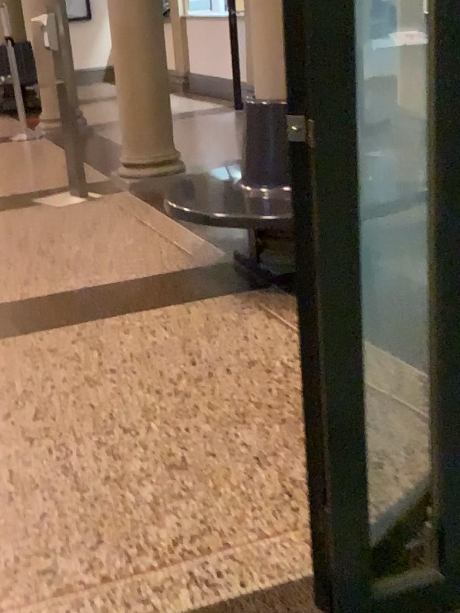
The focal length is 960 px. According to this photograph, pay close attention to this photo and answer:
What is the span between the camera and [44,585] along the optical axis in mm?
2465

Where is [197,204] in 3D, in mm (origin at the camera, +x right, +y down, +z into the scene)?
(-156, -480, 4507)

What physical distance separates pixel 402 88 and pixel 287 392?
5.30 ft

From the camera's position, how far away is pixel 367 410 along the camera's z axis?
8.01 ft

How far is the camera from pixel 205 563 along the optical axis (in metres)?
2.52

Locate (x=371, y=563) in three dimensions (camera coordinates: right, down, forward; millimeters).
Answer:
(345, 627, 2378)

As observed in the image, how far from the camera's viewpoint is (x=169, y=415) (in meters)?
3.39

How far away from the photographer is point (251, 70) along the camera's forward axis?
456 cm

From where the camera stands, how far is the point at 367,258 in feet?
7.69

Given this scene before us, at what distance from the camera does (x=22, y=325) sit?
438 centimetres

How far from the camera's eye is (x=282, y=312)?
171 inches

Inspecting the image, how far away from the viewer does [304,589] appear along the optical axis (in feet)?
7.77

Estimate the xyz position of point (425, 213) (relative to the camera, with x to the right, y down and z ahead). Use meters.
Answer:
(0.40, -0.19, 1.96)
